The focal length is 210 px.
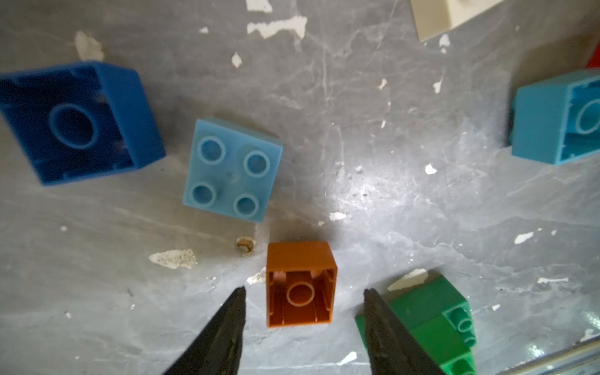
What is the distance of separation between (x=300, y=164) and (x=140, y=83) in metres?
0.069

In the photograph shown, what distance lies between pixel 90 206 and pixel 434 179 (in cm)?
16.9

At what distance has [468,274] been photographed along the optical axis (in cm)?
13.6

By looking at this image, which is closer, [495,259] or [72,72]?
[72,72]

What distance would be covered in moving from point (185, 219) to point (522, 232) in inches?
7.79

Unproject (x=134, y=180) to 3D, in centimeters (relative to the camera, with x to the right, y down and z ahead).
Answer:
(-7.5, -0.1, 9.4)

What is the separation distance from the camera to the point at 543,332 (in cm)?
16.6

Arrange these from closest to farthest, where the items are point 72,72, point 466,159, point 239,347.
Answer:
point 72,72 → point 239,347 → point 466,159

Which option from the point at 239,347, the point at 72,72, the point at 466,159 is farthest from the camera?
the point at 466,159

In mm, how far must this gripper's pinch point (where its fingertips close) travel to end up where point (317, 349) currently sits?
72

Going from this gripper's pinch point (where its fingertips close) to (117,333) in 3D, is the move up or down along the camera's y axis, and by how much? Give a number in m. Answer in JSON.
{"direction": "down", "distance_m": 0.029}

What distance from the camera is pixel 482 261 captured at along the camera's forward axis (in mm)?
134

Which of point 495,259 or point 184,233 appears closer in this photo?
point 184,233

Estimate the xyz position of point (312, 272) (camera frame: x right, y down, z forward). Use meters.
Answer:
(0.006, 0.041, 0.102)

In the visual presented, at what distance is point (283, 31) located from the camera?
3.29 inches

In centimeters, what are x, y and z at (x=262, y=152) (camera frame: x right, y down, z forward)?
(-1.4, -1.0, 7.8)

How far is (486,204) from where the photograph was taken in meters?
0.121

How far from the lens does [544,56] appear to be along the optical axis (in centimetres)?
9.9

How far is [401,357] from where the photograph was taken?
2.39 inches

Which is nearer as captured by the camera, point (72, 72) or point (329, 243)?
point (72, 72)

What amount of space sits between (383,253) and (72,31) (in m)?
0.166

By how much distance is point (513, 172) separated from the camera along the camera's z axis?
0.117m

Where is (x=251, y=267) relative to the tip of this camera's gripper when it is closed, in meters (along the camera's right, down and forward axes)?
(-0.028, -0.006, 0.020)

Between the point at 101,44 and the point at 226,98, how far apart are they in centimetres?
4.7

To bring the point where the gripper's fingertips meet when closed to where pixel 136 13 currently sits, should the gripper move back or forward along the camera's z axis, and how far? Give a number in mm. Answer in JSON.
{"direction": "back", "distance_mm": 19}

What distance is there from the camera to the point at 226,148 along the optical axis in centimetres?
7.6

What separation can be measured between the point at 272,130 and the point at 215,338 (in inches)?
2.95
